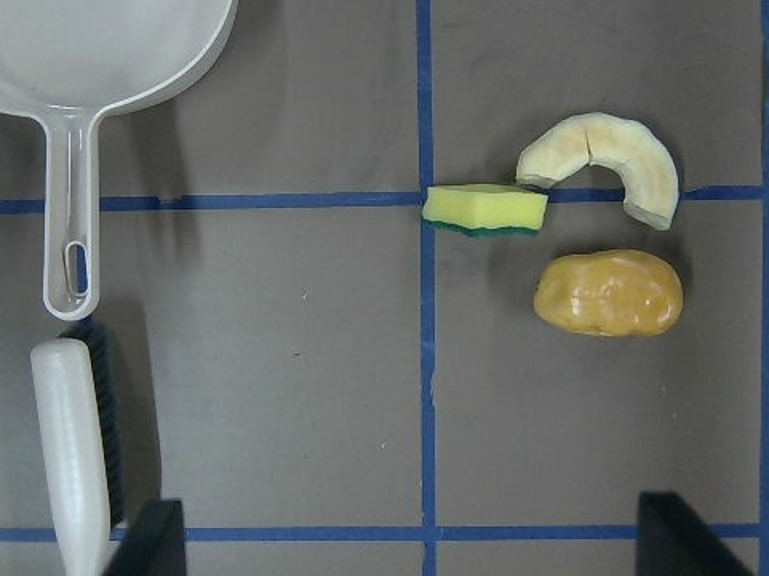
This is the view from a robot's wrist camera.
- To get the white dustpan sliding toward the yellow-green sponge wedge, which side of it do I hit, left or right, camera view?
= left
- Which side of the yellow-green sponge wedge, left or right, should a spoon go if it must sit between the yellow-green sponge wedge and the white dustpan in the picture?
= left
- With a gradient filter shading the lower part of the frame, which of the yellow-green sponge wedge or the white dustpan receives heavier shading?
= the yellow-green sponge wedge
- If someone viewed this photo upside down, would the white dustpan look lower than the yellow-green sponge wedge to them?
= yes
